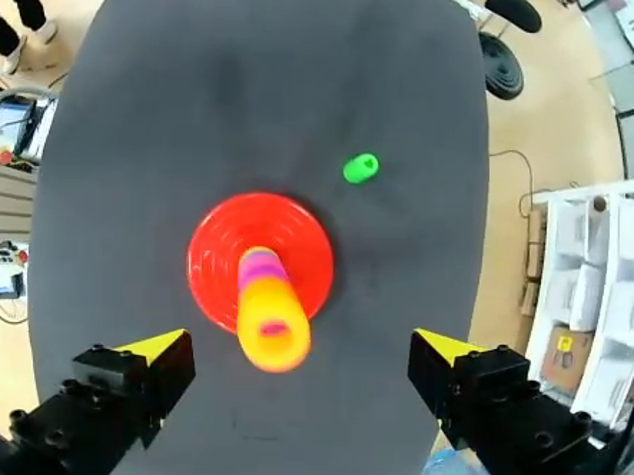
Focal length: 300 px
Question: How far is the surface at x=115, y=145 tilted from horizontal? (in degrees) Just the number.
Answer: 0

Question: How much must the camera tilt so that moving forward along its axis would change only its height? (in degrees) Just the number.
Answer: 10

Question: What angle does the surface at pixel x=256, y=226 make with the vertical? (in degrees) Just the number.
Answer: 87

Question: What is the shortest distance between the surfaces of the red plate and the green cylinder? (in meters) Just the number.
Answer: 0.066

